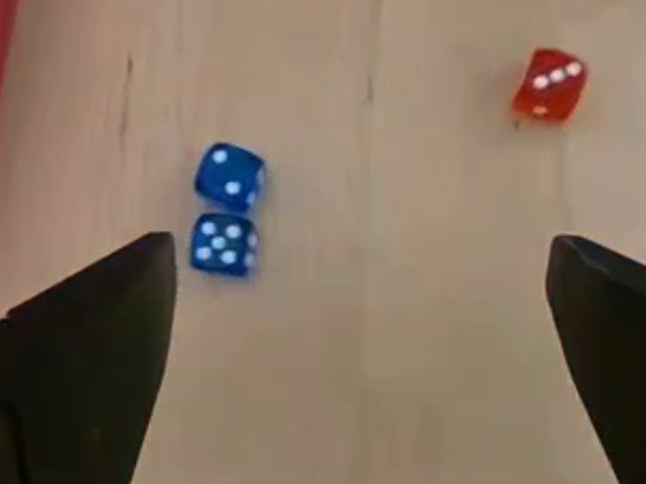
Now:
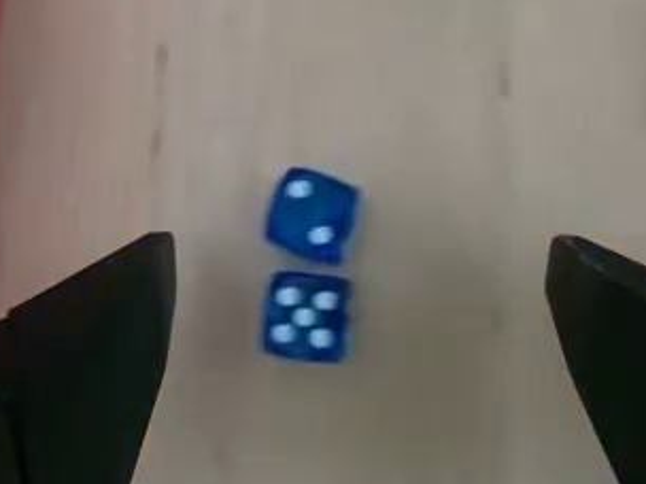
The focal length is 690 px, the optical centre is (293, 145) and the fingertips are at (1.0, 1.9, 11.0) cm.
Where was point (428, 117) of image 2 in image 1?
[316, 114]
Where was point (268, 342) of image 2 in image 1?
[194, 260]
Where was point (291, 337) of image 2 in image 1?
[209, 256]
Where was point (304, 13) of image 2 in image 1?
[234, 38]
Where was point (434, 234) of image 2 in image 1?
[316, 194]
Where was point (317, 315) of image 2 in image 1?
[228, 241]
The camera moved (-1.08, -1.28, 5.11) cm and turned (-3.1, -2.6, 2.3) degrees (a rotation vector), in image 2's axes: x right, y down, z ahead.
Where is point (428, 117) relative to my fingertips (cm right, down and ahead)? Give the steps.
Match in image 1: (316, 114)
Lens distortion: small
Without the rotation = (316, 114) rotated by (3.1, 2.6, -2.3) degrees = (346, 75)
Parallax in x = 346 - 428 = -82 px
Pixels from centre = 346 - 293 = 53 px
Depth = (focal length * move right - pixels from centre * move ahead) / parallax = (690 * (-1.08) - 53 * 5.11) / (-82) = (-745.2 - 270.83) / (-82) = -1016.03 / (-82) = 12.4 cm
Right of the camera = (x - centre x) * depth / focal length = (428 - 293) * 12.4 / 690 = 2.4 cm
Down from the camera = (y - centre y) * depth / focal length = (117 - 145) * 12.4 / 690 = -0.5 cm
From the fingertips = (right, down, depth) - fingertips = (2.4, -0.5, 12.4) - (1.0, 1.9, 11.0) = (1.4, -2.4, 1.4) cm
Between the fingers? no
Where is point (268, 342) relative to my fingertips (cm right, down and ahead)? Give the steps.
Match in image 1: (194, 260)
Lens distortion: small
Without the rotation = (194, 260) rotated by (3.1, 2.6, -2.3) degrees = (230, 225)
Parallax in y = 225 - 342 = -117 px
Pixels from centre = 225 - 145 = 80 px
Depth = (focal length * move down - pixels from centre * move ahead) / parallax = (690 * (-1.28) - 80 * 5.11) / (-117) = (-883.2 - 408.8) / (-117) = -1292 / (-117) = 11.0 cm
Right of the camera = (x - centre x) * depth / focal length = (268 - 293) * 11.0 / 690 = -0.4 cm
Down from the camera = (y - centre y) * depth / focal length = (342 - 145) * 11.0 / 690 = 3.1 cm
From the fingertips = (right, down, depth) - fingertips = (-0.4, 3.1, 11.0) - (1.0, 1.9, 11.0) = (-1.4, 1.2, 0.0) cm
Between the fingers? maybe
